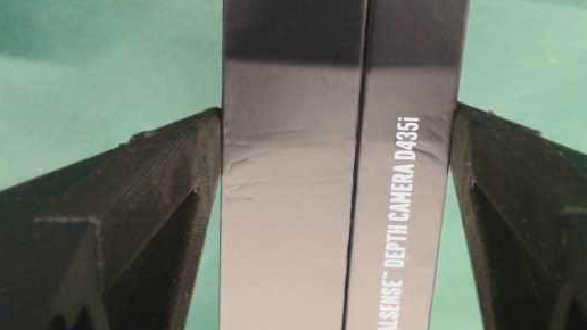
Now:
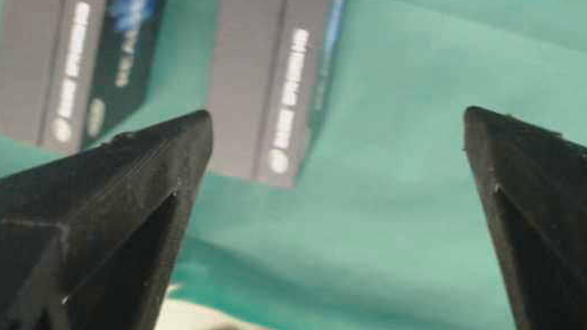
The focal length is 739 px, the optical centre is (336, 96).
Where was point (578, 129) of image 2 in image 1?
out of view
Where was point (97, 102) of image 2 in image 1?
hidden
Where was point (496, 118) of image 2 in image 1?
on the gripper
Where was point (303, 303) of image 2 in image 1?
out of view
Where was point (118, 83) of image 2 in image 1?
hidden
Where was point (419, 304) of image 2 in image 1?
out of view
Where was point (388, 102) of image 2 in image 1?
hidden
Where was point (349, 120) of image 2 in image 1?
hidden
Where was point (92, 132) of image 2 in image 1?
hidden
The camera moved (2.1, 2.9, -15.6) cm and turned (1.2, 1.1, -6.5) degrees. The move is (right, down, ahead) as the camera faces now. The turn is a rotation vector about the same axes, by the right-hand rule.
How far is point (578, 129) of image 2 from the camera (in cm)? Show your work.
In image 1: out of view, so can't triangulate
Depth ≈ 43.6 cm
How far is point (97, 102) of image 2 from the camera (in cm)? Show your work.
In image 1: hidden, so can't triangulate
Depth ≈ 39.2 cm
